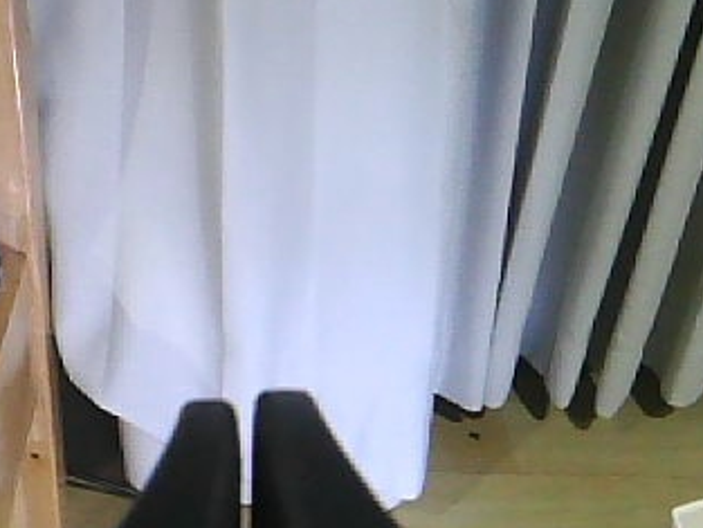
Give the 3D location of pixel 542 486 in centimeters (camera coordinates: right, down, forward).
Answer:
(23.4, 27.5, 144.3)

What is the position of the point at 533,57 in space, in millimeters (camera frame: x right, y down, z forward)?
(195, -224, 1219)

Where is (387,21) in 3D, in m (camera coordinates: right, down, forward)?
(0.034, -0.226, 1.035)

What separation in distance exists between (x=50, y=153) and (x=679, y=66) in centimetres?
68.2

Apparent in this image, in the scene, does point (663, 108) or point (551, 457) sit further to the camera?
point (551, 457)

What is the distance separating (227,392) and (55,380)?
0.610 feet

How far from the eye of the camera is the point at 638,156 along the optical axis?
1284 mm

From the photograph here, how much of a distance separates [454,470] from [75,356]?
545 millimetres

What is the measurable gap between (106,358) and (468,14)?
0.50 m

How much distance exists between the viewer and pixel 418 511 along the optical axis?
4.571 ft

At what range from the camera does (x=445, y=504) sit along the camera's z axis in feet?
4.61

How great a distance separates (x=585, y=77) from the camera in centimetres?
121.9

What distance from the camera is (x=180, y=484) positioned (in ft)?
0.32

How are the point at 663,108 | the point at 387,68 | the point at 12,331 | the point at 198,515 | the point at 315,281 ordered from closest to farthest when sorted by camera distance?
the point at 198,515, the point at 12,331, the point at 387,68, the point at 315,281, the point at 663,108

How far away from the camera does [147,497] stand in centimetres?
9.5

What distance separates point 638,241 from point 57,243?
697 millimetres

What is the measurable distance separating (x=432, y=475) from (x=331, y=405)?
0.26 meters

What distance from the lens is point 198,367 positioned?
3.811ft

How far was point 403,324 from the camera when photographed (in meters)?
1.20

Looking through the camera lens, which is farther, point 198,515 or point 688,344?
point 688,344

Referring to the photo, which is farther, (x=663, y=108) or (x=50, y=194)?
(x=663, y=108)

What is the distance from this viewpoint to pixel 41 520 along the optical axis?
4.148 ft

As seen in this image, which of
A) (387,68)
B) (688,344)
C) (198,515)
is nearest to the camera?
(198,515)
